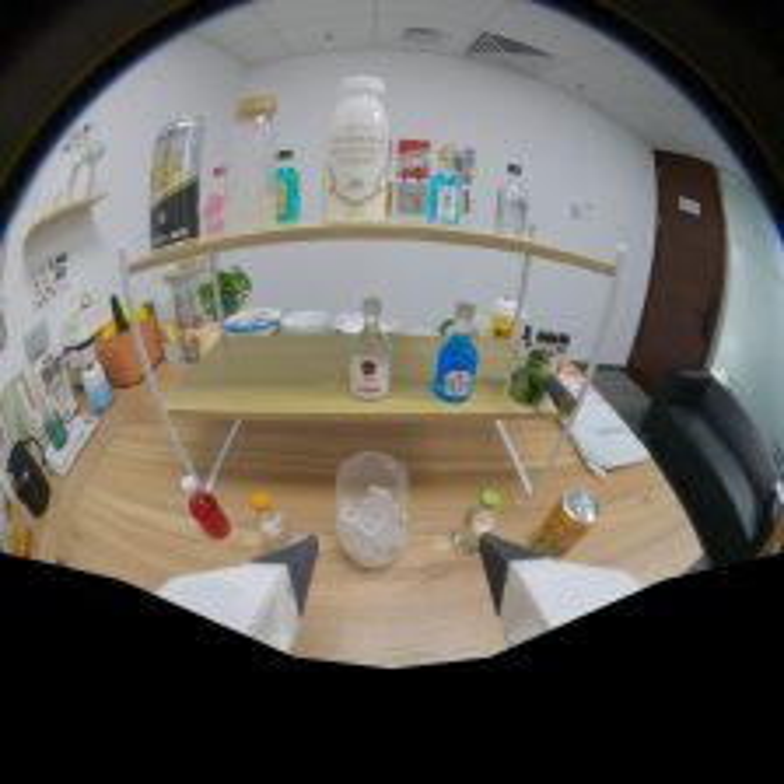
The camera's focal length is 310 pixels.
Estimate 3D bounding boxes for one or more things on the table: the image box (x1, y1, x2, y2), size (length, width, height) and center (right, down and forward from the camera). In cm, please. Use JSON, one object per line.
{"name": "red liquid bottle", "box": [182, 476, 231, 539], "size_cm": [3.7, 2.6, 9.8], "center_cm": [-21.5, 14.1, 29.2]}

